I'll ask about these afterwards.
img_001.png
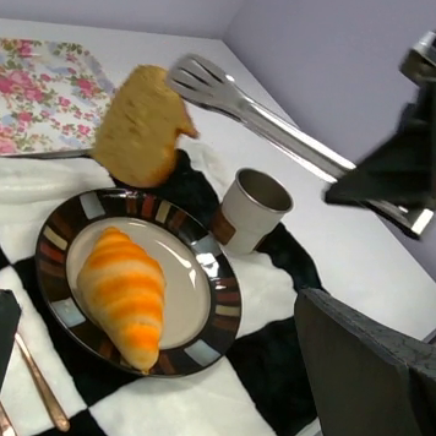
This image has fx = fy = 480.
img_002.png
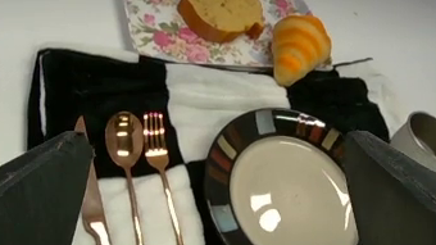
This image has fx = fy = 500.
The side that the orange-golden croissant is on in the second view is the right.
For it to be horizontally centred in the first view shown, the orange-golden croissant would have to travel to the right.
